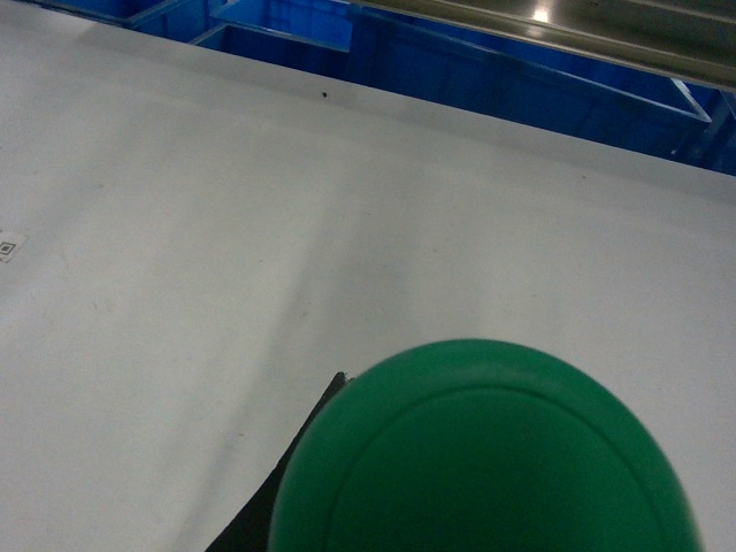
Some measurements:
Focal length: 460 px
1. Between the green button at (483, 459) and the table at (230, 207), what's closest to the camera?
the green button
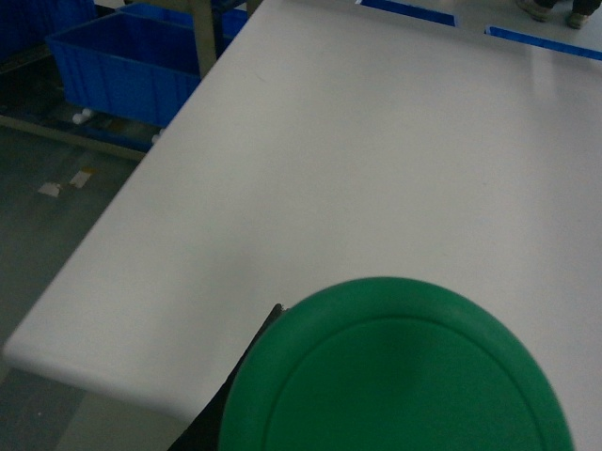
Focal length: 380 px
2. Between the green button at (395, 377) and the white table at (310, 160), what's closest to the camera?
the green button
